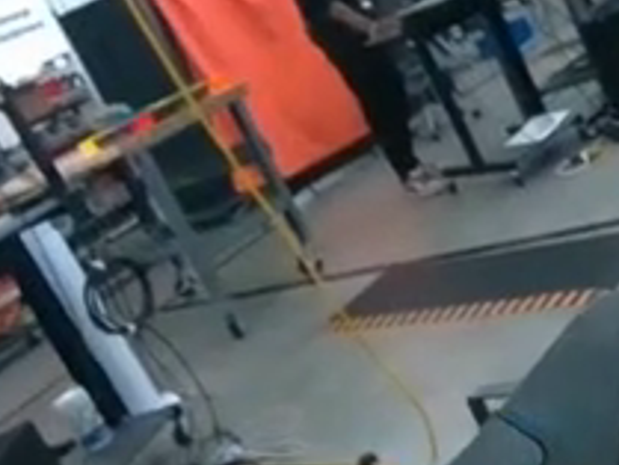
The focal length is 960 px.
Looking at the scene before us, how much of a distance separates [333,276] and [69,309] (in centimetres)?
140.7

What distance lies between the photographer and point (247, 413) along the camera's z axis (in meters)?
3.66

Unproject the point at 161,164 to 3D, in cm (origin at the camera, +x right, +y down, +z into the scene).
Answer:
(-67.3, -33.4, 488.9)

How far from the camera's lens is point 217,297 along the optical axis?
5035 millimetres

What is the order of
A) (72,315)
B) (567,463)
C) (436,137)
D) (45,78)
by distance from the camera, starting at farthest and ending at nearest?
(436,137)
(45,78)
(72,315)
(567,463)

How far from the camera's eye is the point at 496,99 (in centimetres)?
551.5

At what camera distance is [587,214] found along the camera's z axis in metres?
3.80

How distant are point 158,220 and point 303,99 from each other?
1.36 m

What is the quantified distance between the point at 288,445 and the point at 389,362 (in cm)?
44.7

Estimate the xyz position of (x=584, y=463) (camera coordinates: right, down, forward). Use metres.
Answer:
(0.019, 0.016, 0.065)

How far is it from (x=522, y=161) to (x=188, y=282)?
6.005 ft

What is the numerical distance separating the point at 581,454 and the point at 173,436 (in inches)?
147.95

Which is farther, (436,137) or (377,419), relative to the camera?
(436,137)

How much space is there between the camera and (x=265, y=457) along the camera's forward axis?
10.711 feet

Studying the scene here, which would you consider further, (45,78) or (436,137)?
(436,137)

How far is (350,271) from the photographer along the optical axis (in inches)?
184.87

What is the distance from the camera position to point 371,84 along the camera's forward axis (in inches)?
197.87

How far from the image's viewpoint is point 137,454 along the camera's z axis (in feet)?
11.69

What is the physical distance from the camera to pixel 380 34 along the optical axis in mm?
4701

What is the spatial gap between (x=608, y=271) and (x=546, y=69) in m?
2.61

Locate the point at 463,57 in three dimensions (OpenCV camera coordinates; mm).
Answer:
(875, -998, 5422)

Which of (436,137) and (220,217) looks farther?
(436,137)

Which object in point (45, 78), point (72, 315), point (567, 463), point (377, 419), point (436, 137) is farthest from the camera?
point (436, 137)
